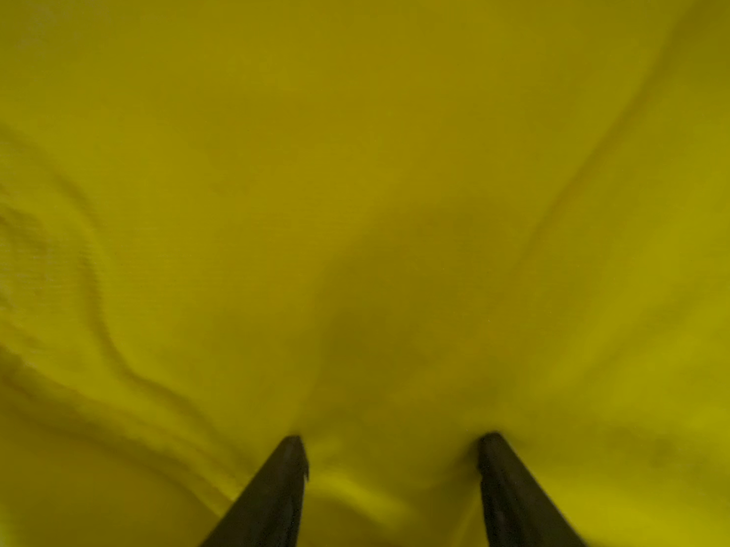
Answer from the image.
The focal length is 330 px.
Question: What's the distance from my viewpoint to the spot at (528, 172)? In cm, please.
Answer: 7.5 cm

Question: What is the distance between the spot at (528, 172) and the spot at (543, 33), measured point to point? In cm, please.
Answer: 2.7 cm

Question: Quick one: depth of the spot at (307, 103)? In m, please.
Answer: 0.077 m

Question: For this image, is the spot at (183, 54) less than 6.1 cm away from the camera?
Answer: nope

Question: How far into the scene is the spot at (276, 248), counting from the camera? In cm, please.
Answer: 8.5 cm

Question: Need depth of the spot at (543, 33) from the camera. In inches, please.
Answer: 2.7 in

